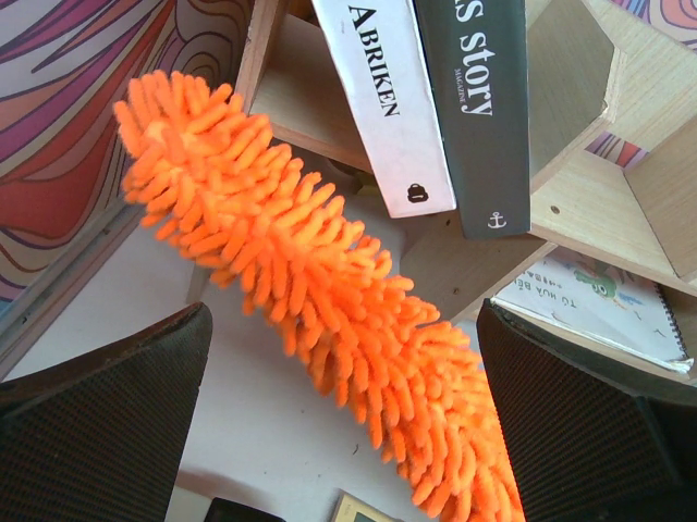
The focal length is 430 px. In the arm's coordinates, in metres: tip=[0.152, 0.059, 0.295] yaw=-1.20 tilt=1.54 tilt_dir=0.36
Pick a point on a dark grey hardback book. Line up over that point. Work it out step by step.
Dark grey hardback book: pixel (475, 49)
Spot straight below the gripper: (212, 476)
Gap right in the image: about 0.031 m
Gap up in the image: about 0.094 m
Image right, in the arm's axes = (cos(yaw), sin(yaw)) = (cos(-1.20), sin(-1.20)) = (0.362, -0.932)
Image up, in the arm's axes = (-sin(yaw), cos(yaw)) = (0.932, 0.362)
Move = gap right * image right + gap up * image up = 0.031 * (0.362, -0.932) + 0.094 * (0.932, 0.362) = (0.099, 0.005) m
Goal = tip + move = (0.152, 0.059) + (0.099, 0.005) = (0.251, 0.064) m
Length of the move = sqrt(0.099^2 + 0.005^2) = 0.099 m
Already lined up (within 0.02 m)? 0.099 >= 0.02, so no
